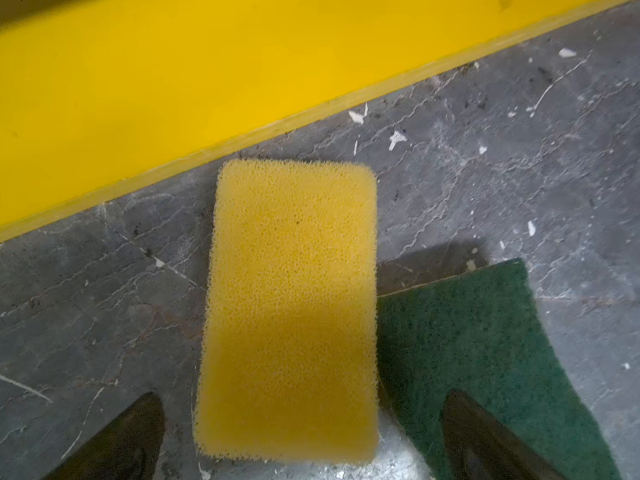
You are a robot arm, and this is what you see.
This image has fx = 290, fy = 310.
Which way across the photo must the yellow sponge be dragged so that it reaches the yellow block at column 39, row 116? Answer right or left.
left
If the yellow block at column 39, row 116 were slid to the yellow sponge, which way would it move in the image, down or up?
down
